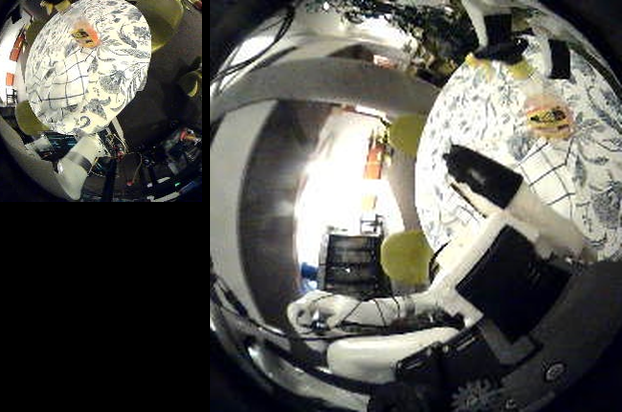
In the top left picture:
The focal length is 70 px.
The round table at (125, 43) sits 8 inches from the camera.
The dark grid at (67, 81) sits 9 inches from the camera.
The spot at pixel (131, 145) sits 41 inches from the camera.
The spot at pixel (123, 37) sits 7 inches from the camera.
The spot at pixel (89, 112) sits 11 inches from the camera.
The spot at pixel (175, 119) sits 30 inches from the camera.
